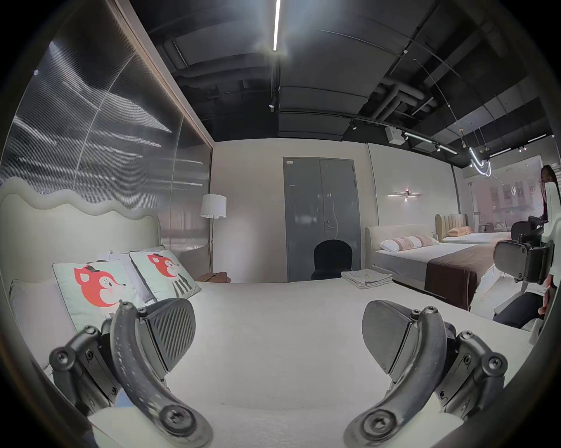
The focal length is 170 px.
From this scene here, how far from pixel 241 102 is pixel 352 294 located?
388.4cm

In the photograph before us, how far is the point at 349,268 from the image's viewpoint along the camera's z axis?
1.844 meters

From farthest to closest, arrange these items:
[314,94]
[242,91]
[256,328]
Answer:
1. [242,91]
2. [314,94]
3. [256,328]

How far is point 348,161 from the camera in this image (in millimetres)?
3032

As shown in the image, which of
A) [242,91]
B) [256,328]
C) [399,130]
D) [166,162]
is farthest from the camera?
[399,130]

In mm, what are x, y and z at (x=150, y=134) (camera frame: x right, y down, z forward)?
(-1285, -879, 1152)

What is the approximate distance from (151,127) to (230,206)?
1.892 m

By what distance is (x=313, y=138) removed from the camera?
3016mm

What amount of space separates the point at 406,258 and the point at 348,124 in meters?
2.421

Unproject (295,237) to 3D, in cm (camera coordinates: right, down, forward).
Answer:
(25.7, 25.2, 290.7)

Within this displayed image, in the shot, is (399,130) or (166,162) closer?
(166,162)

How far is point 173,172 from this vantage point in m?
1.671

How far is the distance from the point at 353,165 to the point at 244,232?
2.492m

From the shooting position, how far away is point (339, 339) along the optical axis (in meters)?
0.492

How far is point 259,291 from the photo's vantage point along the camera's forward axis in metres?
1.089

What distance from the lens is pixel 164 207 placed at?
1508mm

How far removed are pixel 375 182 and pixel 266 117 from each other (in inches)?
103.77

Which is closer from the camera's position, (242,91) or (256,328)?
(256,328)

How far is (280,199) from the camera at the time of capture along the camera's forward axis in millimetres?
2920

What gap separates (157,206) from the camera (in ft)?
4.541

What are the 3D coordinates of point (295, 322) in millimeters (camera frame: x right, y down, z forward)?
(64, 445, 661)

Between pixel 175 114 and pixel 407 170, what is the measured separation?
4.594 metres

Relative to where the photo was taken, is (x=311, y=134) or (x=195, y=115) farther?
(x=311, y=134)
